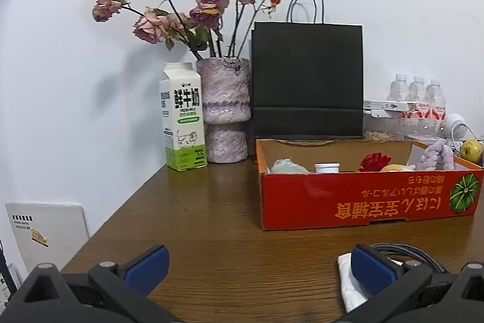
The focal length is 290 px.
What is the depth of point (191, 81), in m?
0.572
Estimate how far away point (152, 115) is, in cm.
73.5
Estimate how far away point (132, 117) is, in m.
0.734
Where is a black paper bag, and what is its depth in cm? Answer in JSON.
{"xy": [307, 70], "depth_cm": 60.7}
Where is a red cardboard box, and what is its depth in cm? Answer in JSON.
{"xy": [349, 198], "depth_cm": 32.4}
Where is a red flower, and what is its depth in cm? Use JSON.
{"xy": [375, 161], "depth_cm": 41.3}
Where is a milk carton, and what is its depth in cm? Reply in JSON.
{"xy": [180, 84], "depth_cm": 55.8}
